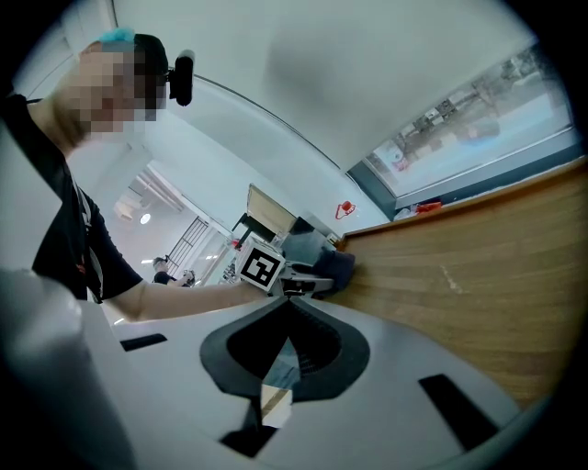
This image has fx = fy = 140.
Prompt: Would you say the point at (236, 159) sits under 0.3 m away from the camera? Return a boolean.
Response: false

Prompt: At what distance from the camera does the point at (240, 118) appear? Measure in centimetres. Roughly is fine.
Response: about 41 cm

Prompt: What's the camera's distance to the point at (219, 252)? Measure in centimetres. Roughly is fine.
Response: about 633 cm

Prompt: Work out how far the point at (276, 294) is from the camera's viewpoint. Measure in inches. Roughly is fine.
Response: about 9 in

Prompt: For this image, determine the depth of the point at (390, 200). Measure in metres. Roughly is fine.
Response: about 0.58 m

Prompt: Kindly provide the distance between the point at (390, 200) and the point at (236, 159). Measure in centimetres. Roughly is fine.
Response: about 68 cm

